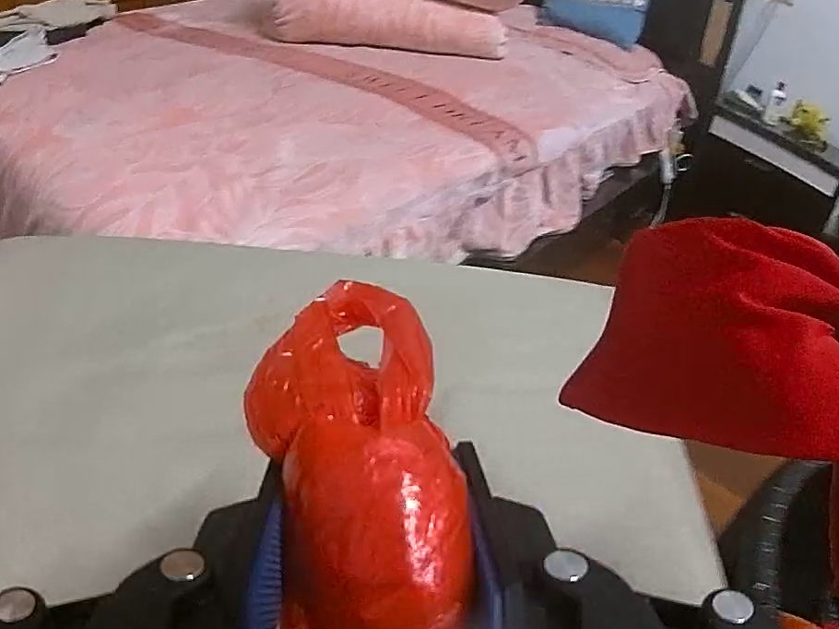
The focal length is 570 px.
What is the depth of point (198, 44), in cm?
121.6
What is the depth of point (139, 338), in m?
0.372
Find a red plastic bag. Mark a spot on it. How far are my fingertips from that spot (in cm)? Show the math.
Where the fingertips would meet: pixel (374, 473), depth ≈ 13.1 cm
Red plastic bag: pixel (377, 536), depth ≈ 8.3 cm
Ahead = object depth − fingertip depth = 8.3 − 13.1 = -4.8 cm
Right of the fingertips ≈ 0.1 cm
Down from the fingertips ≈ -0.2 cm
Total distance = √(ahead² + right² + down²) = √((-4.8)² + 0.1² + (-0.2)²) = 4.8 cm
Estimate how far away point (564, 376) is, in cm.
38.6
